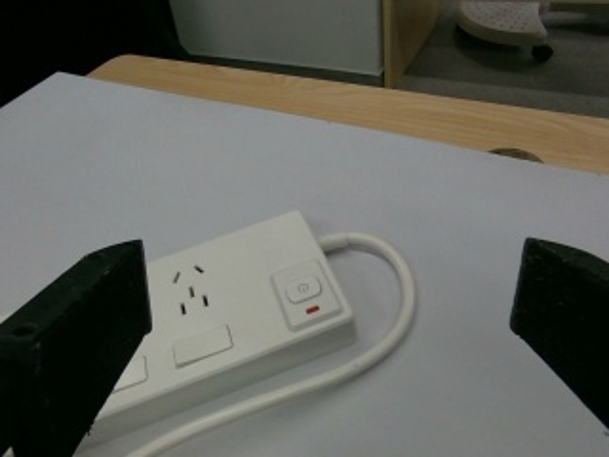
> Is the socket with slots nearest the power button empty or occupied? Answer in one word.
Empty
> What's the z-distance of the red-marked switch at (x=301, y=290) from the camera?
About 21.8 cm from the camera.
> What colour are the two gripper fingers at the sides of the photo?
Black
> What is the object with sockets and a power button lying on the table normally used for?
It is used to supply electricity to several plugged-in devices from one wall outlet.
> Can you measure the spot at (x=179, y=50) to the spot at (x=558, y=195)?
approx 130.9 cm
